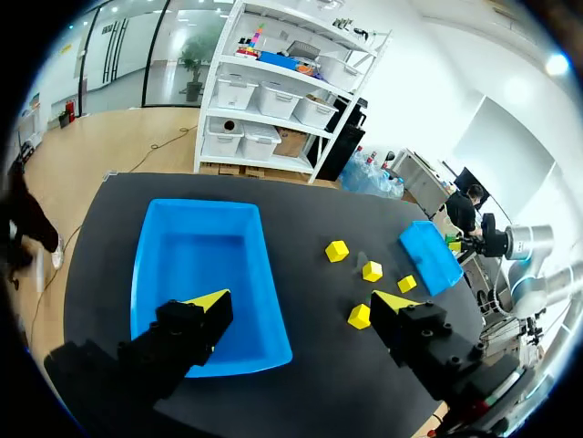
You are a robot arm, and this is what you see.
What is the distance between the camera and pixel column 298, row 350? Tell me briefly.
Answer: Looks like 0.234 m.
distance pixel column 391, row 109 and pixel column 384, row 297
Tell me briefly.
Answer: I'd say 2.468 m.
For my depth test, please say which of pixel column 315, row 359 and pixel column 430, row 230 is the farther object. Tell me briefly.
Answer: Pixel column 430, row 230, I'd say.
How long would a straight line from pixel column 412, row 95 to pixel column 315, row 359 be? Tell me briefly.
Answer: 2.699 m or so.
